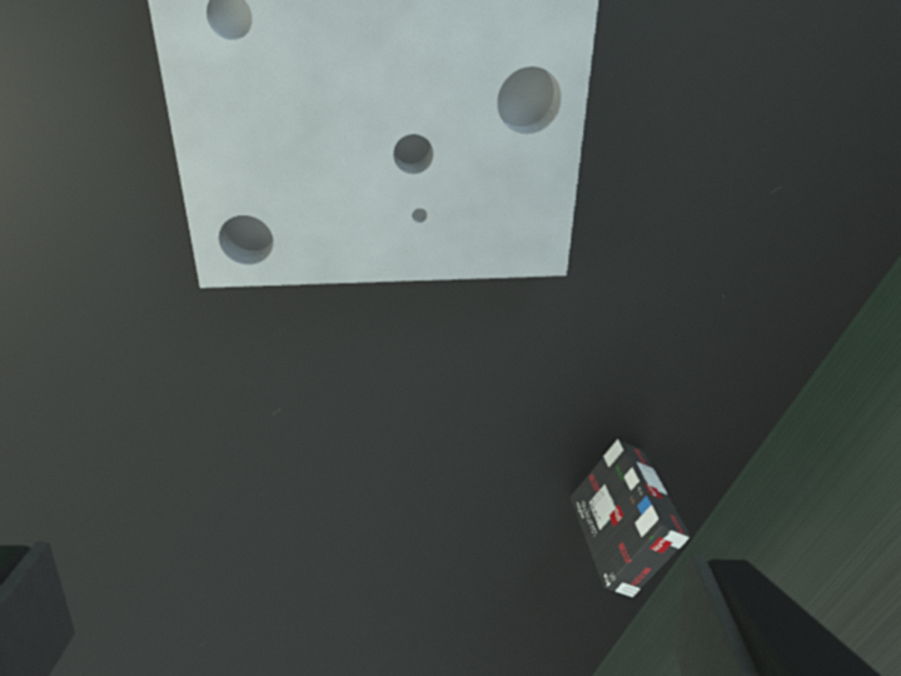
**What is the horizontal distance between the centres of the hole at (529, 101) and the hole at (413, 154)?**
6.4 cm.

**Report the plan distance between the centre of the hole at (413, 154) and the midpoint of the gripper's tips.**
3.5 cm.

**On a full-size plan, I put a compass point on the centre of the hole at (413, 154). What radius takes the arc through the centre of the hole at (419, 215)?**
3.3 cm.

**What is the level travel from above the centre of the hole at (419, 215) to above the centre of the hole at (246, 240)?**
9.3 cm.

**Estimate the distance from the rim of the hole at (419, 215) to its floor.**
0.5 cm.

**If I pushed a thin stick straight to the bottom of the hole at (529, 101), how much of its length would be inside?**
1.6 cm.

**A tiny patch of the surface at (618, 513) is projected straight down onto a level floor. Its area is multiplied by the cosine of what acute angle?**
90 deg.

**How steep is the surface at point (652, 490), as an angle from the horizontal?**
90 deg.

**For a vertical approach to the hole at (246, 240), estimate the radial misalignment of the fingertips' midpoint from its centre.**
9.2 cm.

